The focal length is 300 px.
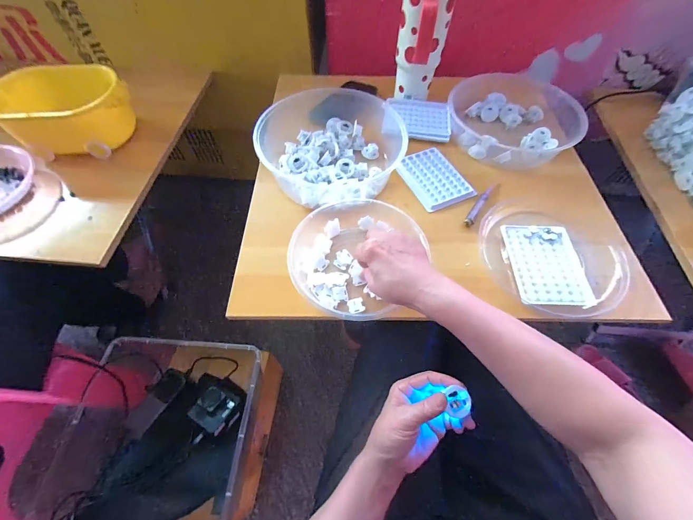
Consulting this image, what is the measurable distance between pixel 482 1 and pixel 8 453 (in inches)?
49.21

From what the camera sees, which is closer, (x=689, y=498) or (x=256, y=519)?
(x=689, y=498)

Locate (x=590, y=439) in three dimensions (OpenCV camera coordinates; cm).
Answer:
(21.3, 15.7, 26.5)

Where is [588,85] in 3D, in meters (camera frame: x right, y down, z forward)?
(0.610, -0.438, 0.762)

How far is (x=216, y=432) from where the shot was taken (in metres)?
0.576

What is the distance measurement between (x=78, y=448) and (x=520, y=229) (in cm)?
82.5

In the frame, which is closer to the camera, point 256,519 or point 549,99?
point 549,99

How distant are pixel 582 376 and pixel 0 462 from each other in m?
0.840

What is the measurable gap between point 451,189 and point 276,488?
82.0cm

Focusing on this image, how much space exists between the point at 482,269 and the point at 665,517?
282mm

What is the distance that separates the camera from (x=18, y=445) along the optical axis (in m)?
0.518

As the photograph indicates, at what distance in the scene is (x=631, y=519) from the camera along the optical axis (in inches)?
9.19

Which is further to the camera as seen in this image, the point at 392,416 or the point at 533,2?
the point at 533,2

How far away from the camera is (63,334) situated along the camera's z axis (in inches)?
24.93

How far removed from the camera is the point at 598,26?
0.655 m

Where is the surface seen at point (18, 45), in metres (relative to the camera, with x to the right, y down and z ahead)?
(-0.893, -0.586, 0.826)

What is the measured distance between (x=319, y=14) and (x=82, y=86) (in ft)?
1.955

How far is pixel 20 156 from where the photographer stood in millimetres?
586

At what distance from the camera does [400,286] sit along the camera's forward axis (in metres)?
0.329

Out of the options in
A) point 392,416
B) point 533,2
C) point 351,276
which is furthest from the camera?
point 533,2

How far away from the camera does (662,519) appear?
21.7 cm

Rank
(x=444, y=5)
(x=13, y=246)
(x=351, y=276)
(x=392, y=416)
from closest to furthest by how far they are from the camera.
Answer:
(x=392, y=416) → (x=351, y=276) → (x=444, y=5) → (x=13, y=246)

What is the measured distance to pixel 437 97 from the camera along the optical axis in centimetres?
64.9
